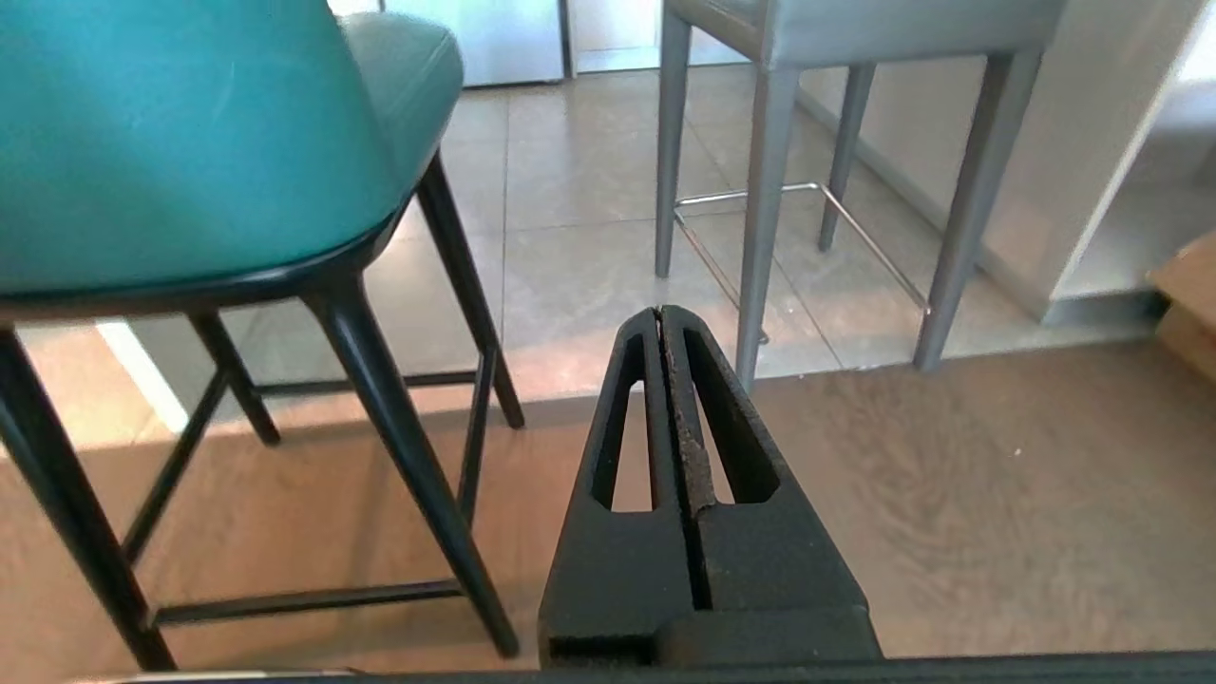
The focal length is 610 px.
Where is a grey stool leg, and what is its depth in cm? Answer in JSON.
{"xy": [1011, 72], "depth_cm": 76.6}
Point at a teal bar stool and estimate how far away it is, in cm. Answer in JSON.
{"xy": [221, 124], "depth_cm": 29.7}
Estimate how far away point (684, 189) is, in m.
1.664
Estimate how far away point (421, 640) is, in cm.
74.0
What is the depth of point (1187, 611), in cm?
75.1
